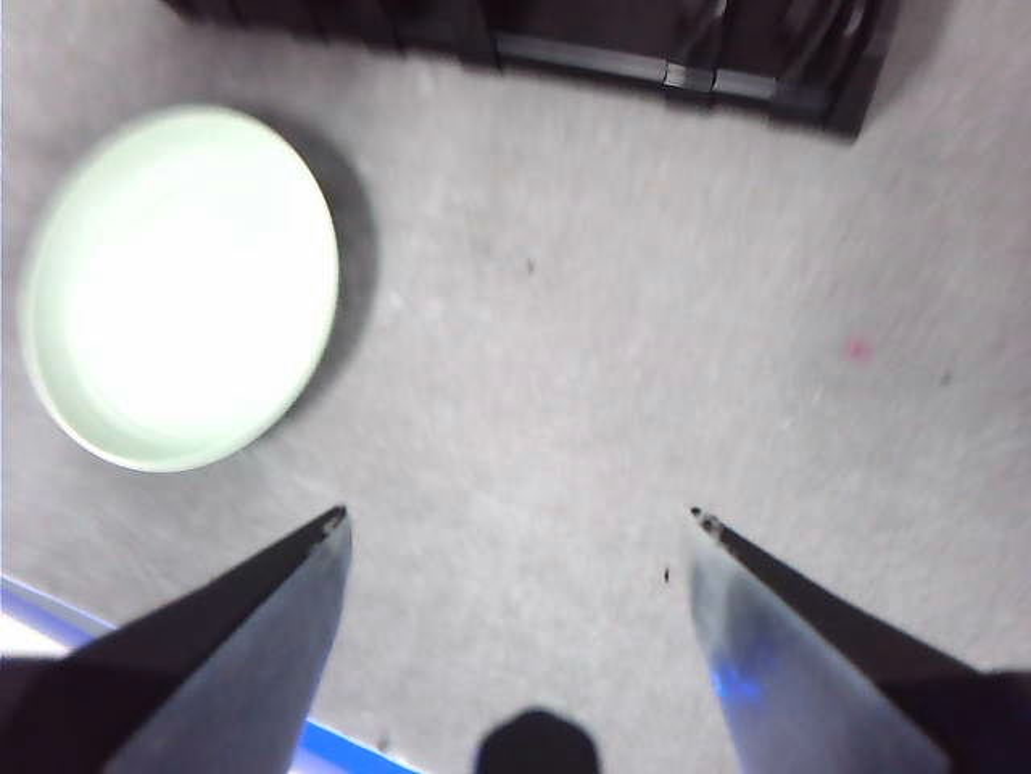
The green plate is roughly 19.7 centimeters across.
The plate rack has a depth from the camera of 34.9 centimeters.
